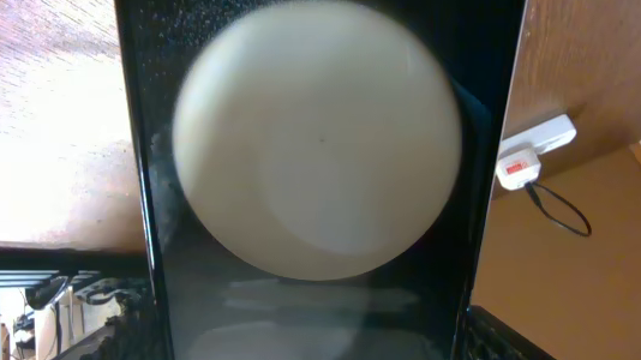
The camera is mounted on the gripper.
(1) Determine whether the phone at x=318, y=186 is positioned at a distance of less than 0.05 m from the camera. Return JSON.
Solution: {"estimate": false}
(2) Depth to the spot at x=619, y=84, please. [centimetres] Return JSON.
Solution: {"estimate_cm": 44.8}
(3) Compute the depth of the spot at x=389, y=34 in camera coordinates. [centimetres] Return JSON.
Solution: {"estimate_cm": 7.0}
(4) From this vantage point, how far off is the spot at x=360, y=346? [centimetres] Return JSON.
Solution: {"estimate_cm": 9.2}
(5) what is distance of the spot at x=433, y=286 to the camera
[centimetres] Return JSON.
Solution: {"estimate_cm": 8.6}
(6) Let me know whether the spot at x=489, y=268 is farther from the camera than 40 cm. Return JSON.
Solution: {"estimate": true}
